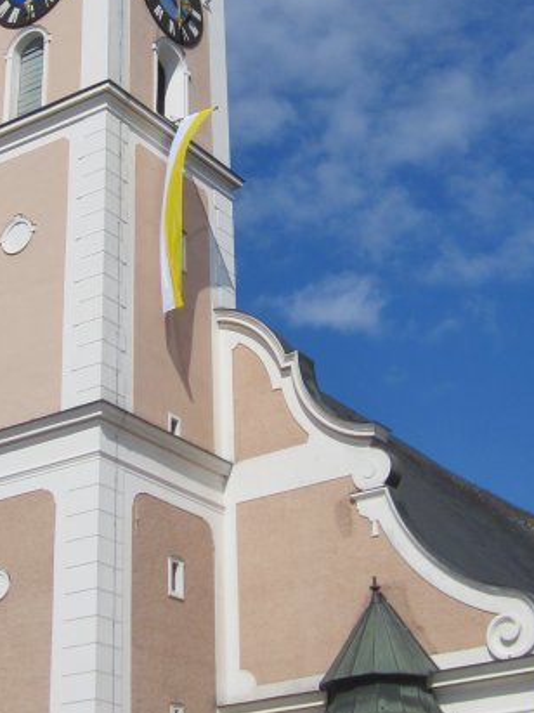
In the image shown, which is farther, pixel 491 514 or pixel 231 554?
pixel 491 514

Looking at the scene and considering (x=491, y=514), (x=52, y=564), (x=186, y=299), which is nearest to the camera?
(x=52, y=564)

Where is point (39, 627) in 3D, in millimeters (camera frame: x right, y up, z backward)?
(-3596, -4242, -24243)

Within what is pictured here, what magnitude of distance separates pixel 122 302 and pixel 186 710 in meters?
6.95

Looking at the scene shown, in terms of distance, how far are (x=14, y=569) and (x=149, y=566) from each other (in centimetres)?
221

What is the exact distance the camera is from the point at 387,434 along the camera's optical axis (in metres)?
27.7

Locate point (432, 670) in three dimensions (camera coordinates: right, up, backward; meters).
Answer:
(2.60, -4.92, -24.39)

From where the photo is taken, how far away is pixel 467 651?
80.6 feet

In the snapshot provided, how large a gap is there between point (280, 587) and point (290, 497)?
162cm

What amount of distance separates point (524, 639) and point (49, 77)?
46.0 ft

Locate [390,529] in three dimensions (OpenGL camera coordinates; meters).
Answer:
(2.08, -2.90, -25.94)

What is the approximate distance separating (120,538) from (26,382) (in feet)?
11.8

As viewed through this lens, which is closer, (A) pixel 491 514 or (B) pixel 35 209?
(B) pixel 35 209

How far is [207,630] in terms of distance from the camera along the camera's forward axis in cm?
2643

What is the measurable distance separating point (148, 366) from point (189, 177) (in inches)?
194

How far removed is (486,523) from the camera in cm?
3432

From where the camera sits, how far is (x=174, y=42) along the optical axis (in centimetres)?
3118

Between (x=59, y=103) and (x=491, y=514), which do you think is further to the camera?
(x=491, y=514)

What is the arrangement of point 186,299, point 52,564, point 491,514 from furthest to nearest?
point 491,514
point 186,299
point 52,564

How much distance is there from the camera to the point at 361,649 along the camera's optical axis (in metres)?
24.4

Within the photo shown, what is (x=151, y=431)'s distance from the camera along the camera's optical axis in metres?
26.1

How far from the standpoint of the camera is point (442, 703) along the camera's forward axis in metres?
24.4

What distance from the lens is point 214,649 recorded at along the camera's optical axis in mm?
26500
